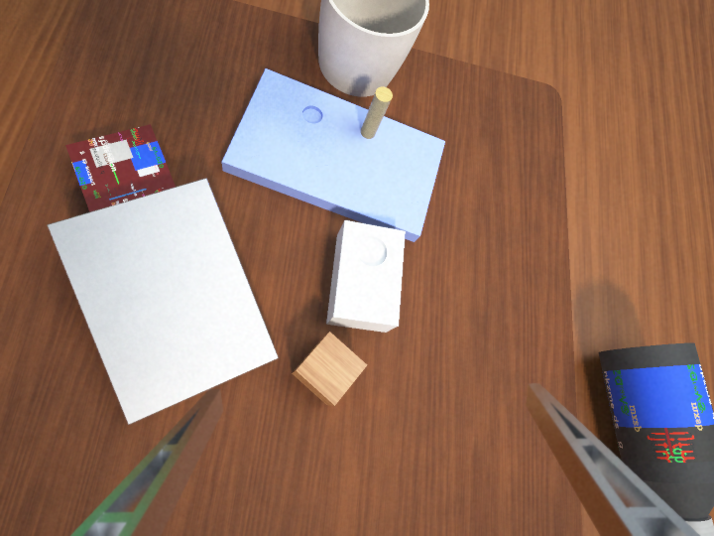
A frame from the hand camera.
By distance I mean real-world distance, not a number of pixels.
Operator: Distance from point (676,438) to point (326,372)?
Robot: ~23.8 centimeters.
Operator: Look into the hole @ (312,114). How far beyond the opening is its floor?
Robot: ~0.4 centimeters.
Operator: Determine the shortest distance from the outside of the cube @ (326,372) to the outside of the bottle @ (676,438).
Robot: ~19.0 centimeters.
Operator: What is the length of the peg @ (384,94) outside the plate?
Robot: ~4.8 centimeters.
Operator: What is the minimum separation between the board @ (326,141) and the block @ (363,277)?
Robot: ~0.9 centimeters.
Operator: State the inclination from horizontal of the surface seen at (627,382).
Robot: ~75 degrees.
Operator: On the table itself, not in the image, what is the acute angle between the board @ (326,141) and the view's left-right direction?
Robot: ~17 degrees.
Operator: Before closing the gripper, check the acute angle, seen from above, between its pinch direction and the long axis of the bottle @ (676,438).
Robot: ~87 degrees.
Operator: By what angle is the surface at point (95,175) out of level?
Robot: ~0 degrees.
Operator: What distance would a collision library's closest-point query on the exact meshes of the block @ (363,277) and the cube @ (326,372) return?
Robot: ~1.1 centimeters.
